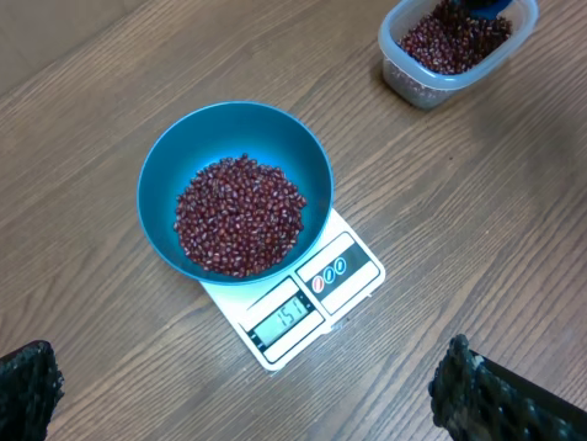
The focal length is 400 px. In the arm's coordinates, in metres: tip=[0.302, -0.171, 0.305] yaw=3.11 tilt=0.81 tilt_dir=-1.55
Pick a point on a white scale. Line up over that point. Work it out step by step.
White scale: at (283, 309)
Going straight down, the gripper lands at: (270, 368)
Gap right in the picture ≈ 0.013 m
Gap up in the picture ≈ 0.054 m
Picture right, in the arm's axes = (cos(yaw), sin(yaw)) = (cos(3.11), sin(3.11)) = (-1.000, 0.032)
Picture up, in the arm's axes = (-sin(yaw), cos(yaw)) = (-0.032, -1.000)
Move = gap right × picture right + gap up × picture up = 0.013 × (-1.000, 0.032) + 0.054 × (-0.032, -1.000) = (-0.015, -0.054) m
Goal = tip + move = (0.302, -0.171) + (-0.015, -0.054) = (0.287, -0.225) m
Length of the move = √((-0.015)² + (-0.054)²) = 0.056 m
Lined up already (within 0.02 m)? 0.056 ≥ 0.02, so no
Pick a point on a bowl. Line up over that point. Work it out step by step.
Bowl: at (231, 128)
Going straight down, the gripper lands at: (270, 368)
Gap right in the picture ≈ -0.035 m
Gap up in the picture ≈ 0.220 m
Picture right, in the arm's axes = (cos(yaw), sin(yaw)) = (cos(3.11), sin(3.11)) = (-1.000, 0.032)
Picture up, in the arm's axes = (-sin(yaw), cos(yaw)) = (-0.032, -1.000)
Move = gap right × picture right + gap up × picture up = -0.035 × (-1.000, 0.032) + 0.220 × (-0.032, -1.000) = (0.028, -0.221) m
Goal = tip + move = (0.302, -0.171) + (0.028, -0.221) = (0.330, -0.392) m
Length of the move = √(0.028² + (-0.221)²) = 0.223 m
Lined up already (within 0.02 m)? 0.223 ≥ 0.02, so no
